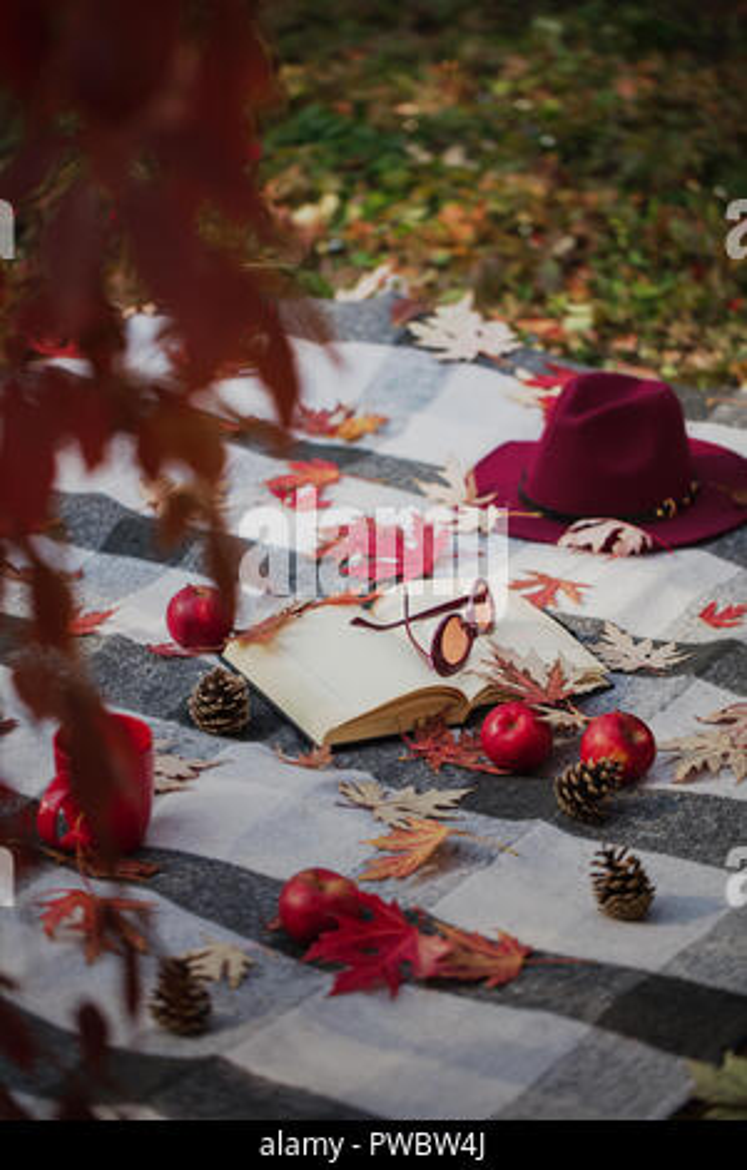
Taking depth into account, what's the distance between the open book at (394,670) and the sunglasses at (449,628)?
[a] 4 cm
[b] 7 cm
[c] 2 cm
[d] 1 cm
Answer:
[b] 7 cm
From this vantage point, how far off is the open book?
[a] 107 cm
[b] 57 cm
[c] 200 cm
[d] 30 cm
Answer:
[c] 200 cm
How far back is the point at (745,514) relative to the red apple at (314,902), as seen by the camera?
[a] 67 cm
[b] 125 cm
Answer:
[a] 67 cm
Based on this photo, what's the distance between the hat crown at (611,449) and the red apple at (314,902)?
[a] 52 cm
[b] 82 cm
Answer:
[b] 82 cm
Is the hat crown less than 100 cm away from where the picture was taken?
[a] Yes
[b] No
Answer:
[b] No
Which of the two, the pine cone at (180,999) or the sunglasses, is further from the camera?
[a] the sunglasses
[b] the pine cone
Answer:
[a] the sunglasses
